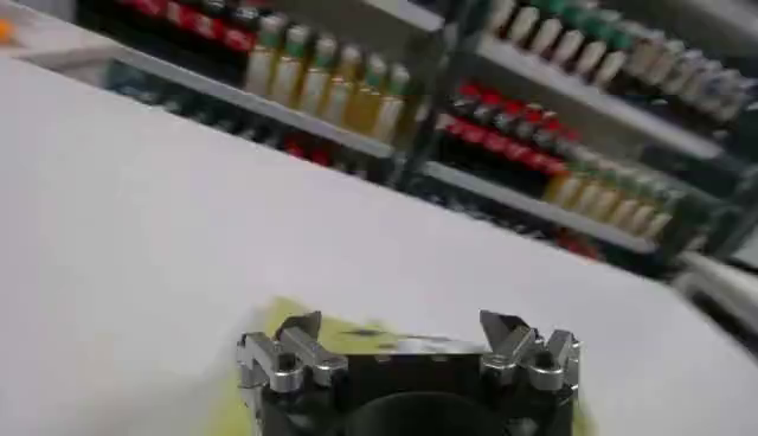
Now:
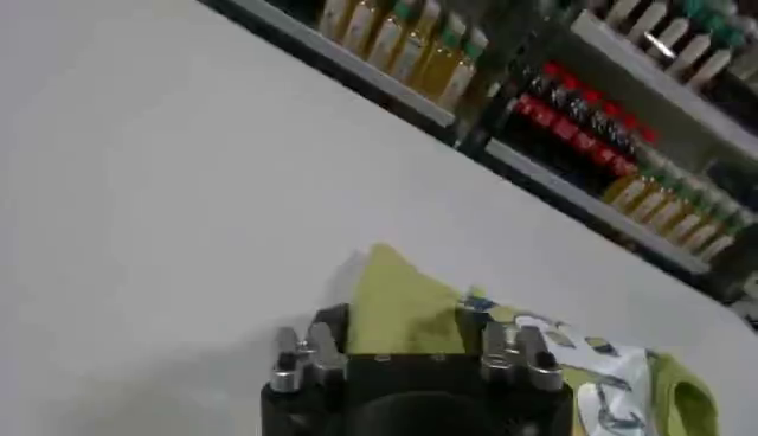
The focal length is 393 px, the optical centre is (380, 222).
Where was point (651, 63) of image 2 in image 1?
[557, 70]
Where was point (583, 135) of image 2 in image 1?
[513, 145]
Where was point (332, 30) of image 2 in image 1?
[260, 87]
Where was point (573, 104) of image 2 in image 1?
[497, 119]
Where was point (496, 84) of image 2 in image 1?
[424, 112]
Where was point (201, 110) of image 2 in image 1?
[111, 202]
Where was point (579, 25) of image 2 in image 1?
[484, 48]
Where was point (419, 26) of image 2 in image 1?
[342, 71]
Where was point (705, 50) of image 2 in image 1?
[601, 54]
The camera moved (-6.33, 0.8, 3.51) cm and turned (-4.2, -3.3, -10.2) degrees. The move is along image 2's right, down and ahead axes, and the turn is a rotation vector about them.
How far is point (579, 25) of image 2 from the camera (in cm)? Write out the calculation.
Match in image 1: (484, 48)
Lens distortion: small
Corrected for the turn = (484, 48) rotated by (4.2, 3.3, 10.2) degrees = (546, 33)
Parallax in x = 546 - 579 = -33 px
Pixels from centre = 546 - 380 = 166 px
Depth = (focal length * move right - pixels from centre * move ahead) / parallax = (393 * (-6.33) - 166 * 3.51) / (-33) = (-2487.69 - 582.66) / (-33) = -3070.35 / (-33) = 93.0 cm
